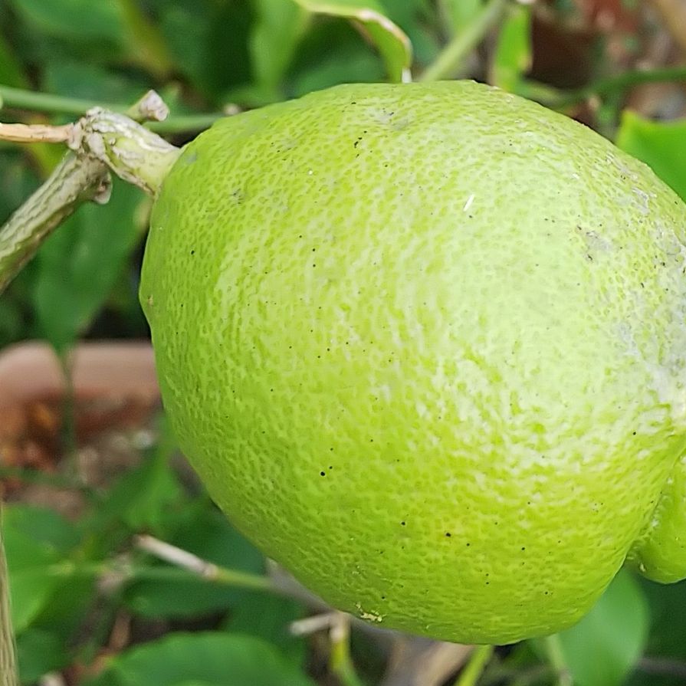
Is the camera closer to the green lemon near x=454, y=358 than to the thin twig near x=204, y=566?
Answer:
yes
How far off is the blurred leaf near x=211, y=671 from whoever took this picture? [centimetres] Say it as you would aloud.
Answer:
twenty-eight centimetres
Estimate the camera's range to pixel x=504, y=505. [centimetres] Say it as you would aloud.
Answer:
seventeen centimetres
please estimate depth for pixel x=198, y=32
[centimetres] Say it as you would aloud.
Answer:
thirty-three centimetres
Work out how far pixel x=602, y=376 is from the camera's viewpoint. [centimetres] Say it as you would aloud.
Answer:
seventeen centimetres
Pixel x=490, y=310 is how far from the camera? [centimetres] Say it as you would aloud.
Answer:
seventeen centimetres
